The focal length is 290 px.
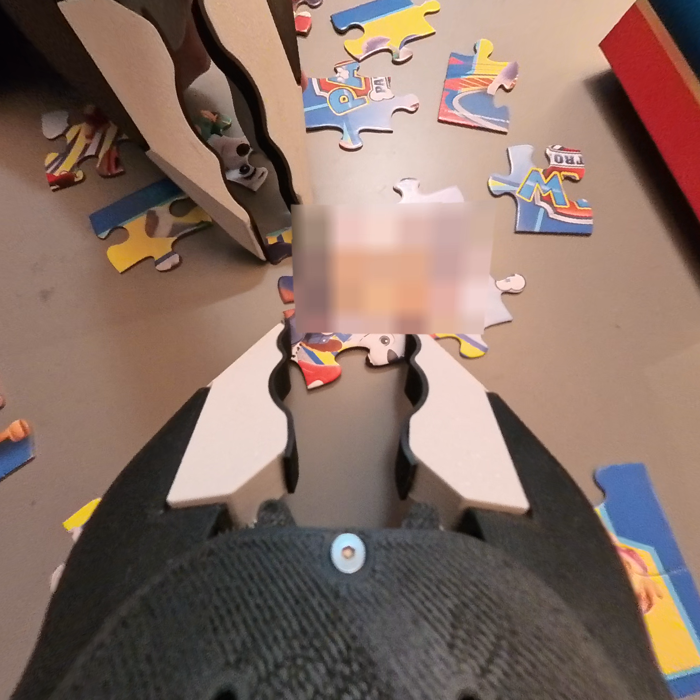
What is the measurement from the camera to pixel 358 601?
0.044 m

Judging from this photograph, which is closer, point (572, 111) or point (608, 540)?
point (608, 540)

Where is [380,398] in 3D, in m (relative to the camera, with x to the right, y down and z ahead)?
(0.016, 0.025, 0.150)

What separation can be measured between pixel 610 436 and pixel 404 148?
0.645ft

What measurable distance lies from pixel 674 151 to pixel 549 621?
9.42 inches

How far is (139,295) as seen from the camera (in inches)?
6.37

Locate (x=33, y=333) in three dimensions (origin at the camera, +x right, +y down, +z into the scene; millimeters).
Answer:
(-169, -9, 157)

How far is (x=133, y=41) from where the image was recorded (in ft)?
0.337

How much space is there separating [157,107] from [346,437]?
0.516 feet

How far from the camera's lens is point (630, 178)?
17.6 centimetres

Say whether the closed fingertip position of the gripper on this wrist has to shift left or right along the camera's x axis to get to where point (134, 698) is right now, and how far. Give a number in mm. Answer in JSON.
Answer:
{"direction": "left", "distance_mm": 27}

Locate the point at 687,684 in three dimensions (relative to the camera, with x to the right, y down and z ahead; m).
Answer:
(0.141, 0.140, 0.123)

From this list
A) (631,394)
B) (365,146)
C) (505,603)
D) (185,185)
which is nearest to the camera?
(505,603)

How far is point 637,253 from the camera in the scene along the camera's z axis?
166mm

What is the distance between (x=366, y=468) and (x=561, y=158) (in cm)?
21.5

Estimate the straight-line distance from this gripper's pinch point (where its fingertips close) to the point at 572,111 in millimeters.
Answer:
200

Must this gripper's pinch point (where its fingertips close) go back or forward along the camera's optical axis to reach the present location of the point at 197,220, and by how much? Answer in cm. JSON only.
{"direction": "forward", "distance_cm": 1.9}

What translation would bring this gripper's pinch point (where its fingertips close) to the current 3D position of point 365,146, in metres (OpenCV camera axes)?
(0.009, -0.113, 0.031)

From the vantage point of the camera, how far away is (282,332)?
0.120 m

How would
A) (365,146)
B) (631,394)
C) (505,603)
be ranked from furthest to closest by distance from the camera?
(365,146) → (631,394) → (505,603)

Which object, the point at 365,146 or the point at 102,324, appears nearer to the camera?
the point at 102,324

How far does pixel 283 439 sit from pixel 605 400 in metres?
0.164

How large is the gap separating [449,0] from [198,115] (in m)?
0.195

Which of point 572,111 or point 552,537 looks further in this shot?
point 572,111

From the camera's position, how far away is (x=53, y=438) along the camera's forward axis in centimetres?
14.6

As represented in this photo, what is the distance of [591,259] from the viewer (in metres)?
0.166

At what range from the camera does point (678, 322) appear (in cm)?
15.7
